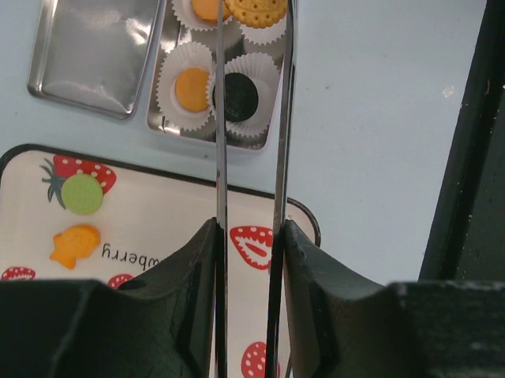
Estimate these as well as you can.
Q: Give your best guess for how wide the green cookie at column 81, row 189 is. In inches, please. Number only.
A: 1.8
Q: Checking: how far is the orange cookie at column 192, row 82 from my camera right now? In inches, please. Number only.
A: 12.2
